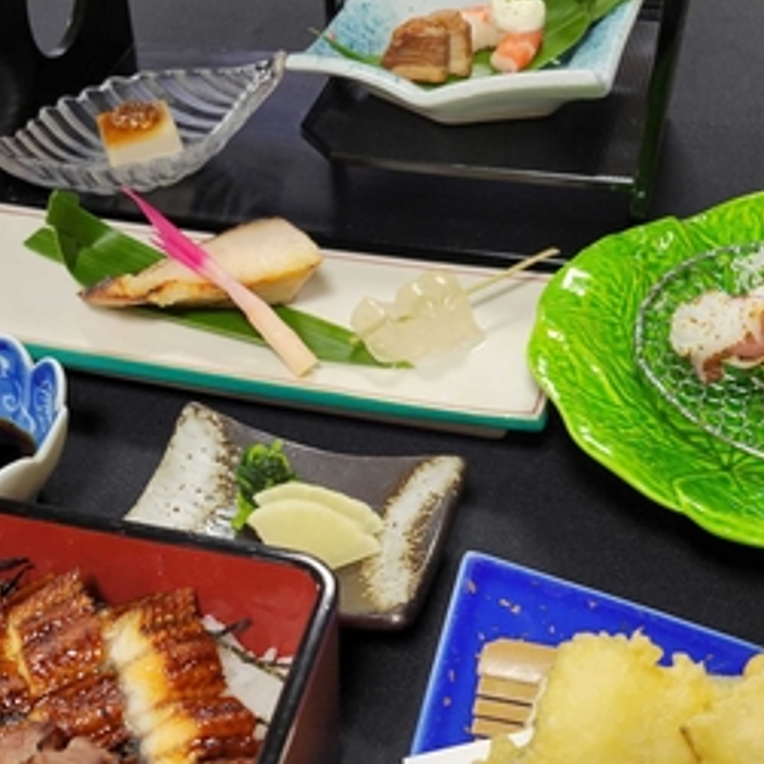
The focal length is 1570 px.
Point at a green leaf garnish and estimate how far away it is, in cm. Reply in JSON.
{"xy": [129, 254], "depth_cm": 69.6}
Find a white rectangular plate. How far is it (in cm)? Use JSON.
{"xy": [232, 363], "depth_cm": 63.5}
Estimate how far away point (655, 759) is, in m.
0.41
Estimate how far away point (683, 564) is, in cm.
55.4
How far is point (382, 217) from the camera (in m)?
0.73
